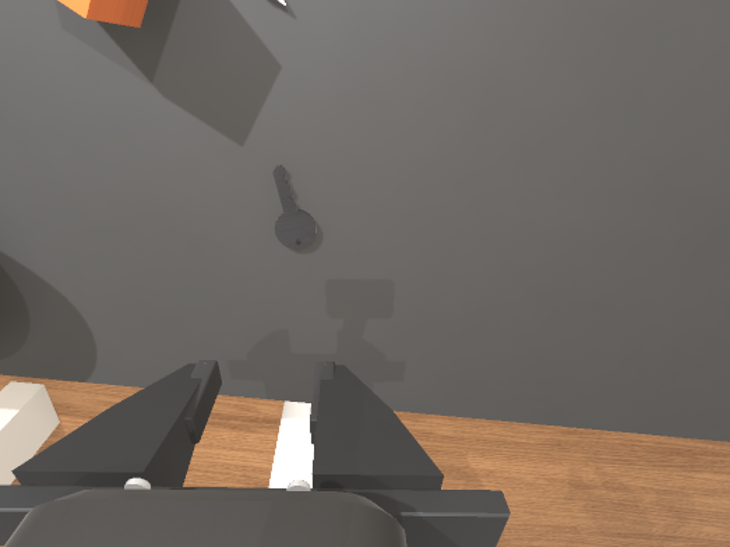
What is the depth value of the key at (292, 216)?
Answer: 0.23 metres.
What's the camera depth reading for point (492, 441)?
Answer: 1.41 metres.
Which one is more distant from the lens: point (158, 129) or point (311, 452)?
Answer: Point (311, 452).
